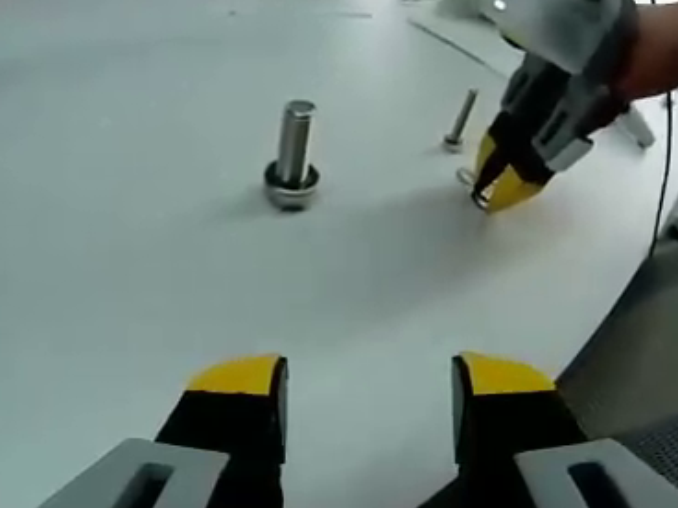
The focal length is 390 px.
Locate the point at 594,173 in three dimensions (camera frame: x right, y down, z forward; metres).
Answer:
(0.298, -0.083, 0.379)

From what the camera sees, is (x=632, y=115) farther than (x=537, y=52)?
Yes

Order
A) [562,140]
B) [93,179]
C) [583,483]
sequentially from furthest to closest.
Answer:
1. [93,179]
2. [562,140]
3. [583,483]

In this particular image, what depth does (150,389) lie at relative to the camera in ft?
0.528

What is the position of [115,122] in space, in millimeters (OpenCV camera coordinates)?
(-191, -102, 276)

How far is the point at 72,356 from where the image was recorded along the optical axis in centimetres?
15.8

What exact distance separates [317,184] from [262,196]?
4.1 cm

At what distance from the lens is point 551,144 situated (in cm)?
21.7

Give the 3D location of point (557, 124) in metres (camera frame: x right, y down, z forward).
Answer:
(0.140, -0.079, 0.211)

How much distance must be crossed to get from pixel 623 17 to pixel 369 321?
0.727 feet

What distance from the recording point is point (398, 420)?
0.578ft

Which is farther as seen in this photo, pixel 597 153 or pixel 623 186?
pixel 597 153

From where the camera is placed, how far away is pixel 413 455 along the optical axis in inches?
6.49

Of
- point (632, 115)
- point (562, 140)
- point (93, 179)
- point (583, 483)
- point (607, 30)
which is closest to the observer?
point (583, 483)

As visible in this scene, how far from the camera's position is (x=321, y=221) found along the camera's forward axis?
0.826 ft

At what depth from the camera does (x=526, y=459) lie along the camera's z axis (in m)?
0.062

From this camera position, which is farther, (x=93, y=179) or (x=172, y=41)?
(x=172, y=41)

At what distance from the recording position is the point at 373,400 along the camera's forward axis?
18.2cm

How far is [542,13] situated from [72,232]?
0.295 metres

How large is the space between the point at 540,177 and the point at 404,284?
0.394 ft

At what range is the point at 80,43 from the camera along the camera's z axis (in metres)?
0.360

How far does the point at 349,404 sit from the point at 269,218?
0.126 meters

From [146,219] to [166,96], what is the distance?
156 mm
